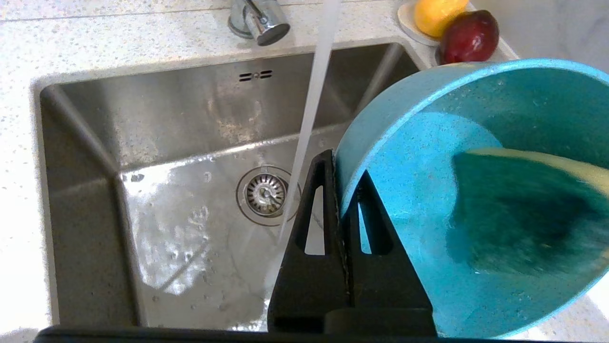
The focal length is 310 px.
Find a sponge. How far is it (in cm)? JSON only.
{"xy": [531, 211], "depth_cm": 15.2}
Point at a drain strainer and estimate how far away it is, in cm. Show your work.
Pixel: (263, 186)
Edge pixels: (255, 222), (268, 165)
Apparent size = √((268 − 255)² + (222 − 165)²) = 58 px
Actual size ≈ 11.0 cm
Distance = focal length × actual size ÷ apparent size = 310 × 11.0 ÷ 58 = 58.8 cm
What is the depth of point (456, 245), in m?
0.185
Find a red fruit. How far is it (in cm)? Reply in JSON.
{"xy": [470, 37], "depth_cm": 40.7}
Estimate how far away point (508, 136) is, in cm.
16.6
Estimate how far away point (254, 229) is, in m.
0.536
